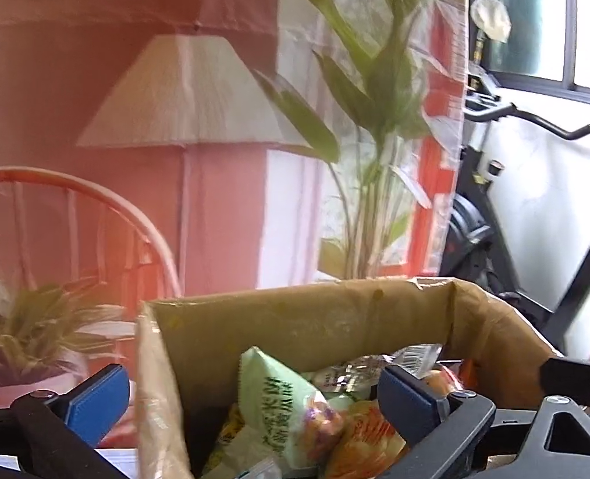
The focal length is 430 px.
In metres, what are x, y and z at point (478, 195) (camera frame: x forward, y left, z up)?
(1.331, -0.609, 0.150)

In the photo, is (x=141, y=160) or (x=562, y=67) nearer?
(x=141, y=160)

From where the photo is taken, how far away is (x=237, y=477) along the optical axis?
0.254m

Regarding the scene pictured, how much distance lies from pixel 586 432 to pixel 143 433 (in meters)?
0.190

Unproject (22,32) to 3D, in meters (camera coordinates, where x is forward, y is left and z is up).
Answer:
(0.311, 0.248, 0.201)

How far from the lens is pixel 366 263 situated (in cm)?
65.5

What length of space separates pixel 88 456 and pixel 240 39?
0.457 metres

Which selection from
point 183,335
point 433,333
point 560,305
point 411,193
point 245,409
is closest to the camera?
point 245,409

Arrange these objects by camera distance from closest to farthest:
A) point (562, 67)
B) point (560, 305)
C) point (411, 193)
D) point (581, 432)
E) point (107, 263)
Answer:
point (581, 432) → point (107, 263) → point (411, 193) → point (560, 305) → point (562, 67)

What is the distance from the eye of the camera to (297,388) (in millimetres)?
279

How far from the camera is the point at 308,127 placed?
532 millimetres

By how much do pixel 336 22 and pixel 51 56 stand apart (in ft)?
1.126

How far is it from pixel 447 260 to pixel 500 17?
3.519ft

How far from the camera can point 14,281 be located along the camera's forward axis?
0.381 meters

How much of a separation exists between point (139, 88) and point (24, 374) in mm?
347

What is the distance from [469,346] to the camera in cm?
36.4

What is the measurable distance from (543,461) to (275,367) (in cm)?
22.2

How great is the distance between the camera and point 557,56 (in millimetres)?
1373

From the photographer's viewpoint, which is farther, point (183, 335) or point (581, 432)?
point (183, 335)

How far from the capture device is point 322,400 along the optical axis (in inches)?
11.39

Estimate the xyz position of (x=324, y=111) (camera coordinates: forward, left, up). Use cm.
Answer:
(53.8, -4.0, 16.5)

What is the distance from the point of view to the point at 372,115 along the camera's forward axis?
0.582 metres
